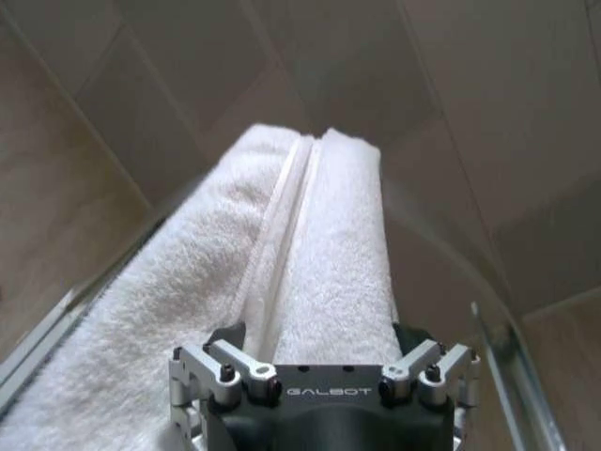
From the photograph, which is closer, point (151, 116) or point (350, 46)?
point (350, 46)

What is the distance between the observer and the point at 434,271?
926mm

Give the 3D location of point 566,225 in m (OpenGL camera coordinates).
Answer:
(0.712, 0.009, -0.827)

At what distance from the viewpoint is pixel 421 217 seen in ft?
1.674

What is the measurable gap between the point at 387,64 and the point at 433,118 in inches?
6.22

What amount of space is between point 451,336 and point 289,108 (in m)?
0.748

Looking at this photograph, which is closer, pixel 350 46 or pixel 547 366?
pixel 350 46

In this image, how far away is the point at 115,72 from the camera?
866 mm

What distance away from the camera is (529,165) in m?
0.783

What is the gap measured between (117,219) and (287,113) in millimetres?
573

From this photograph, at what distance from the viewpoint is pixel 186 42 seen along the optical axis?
802 millimetres

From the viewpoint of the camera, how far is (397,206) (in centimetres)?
55.4

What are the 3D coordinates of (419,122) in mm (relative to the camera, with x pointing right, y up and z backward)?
(296, 205, -786)

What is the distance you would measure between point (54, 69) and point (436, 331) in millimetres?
1308

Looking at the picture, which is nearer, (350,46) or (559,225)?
(350,46)

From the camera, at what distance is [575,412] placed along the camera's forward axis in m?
0.769

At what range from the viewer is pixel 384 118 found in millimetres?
797

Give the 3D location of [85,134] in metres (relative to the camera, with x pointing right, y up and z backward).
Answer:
(-0.665, 0.217, -0.935)

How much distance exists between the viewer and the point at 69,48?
0.860m

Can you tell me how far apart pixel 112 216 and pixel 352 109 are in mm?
742

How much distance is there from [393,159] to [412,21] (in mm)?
252
